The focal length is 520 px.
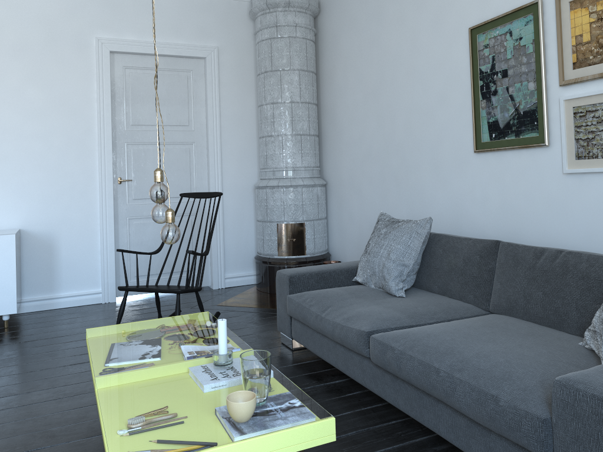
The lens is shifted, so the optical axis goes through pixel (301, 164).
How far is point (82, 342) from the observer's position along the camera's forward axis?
361 cm

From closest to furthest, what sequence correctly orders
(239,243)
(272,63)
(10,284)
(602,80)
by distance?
(602,80)
(10,284)
(272,63)
(239,243)

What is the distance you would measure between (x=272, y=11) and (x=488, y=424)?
4.16 m

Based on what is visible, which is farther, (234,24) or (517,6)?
(234,24)

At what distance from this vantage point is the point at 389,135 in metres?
4.24

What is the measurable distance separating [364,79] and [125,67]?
7.59 feet

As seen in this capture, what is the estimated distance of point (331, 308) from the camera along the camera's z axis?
289 cm

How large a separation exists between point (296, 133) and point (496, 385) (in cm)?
348

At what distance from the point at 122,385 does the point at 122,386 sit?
3 centimetres

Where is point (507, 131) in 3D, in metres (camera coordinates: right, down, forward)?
(1.24, -0.20, 3.12)

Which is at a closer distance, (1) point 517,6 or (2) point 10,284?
(1) point 517,6

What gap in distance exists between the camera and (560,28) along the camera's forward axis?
2759 mm

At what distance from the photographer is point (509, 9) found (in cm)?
309

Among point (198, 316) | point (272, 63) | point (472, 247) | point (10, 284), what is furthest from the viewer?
point (198, 316)

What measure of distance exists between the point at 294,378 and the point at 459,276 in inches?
41.9

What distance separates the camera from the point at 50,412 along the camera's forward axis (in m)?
2.51

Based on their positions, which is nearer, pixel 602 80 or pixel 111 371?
pixel 602 80

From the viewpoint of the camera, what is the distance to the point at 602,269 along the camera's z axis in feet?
7.17

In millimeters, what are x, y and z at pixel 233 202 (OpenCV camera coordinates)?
(-703, 393, 5362)

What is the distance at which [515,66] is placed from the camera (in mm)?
3058

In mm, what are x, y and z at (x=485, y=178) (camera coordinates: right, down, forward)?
(1169, 88, 3294)

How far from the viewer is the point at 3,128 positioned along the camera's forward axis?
451 cm

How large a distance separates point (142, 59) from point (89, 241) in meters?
1.81
